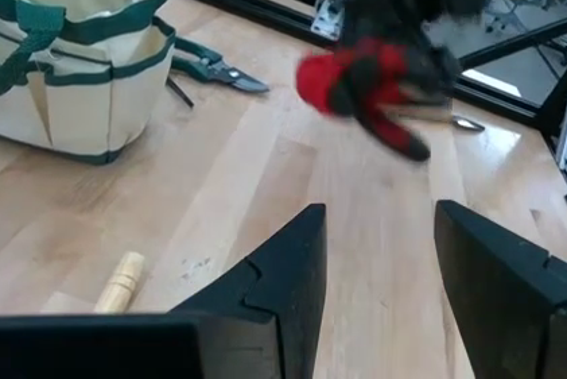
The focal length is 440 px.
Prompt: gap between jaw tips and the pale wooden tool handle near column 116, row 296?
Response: ~9.3 inches

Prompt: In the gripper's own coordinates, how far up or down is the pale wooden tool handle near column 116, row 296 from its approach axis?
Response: down 5.2 inches

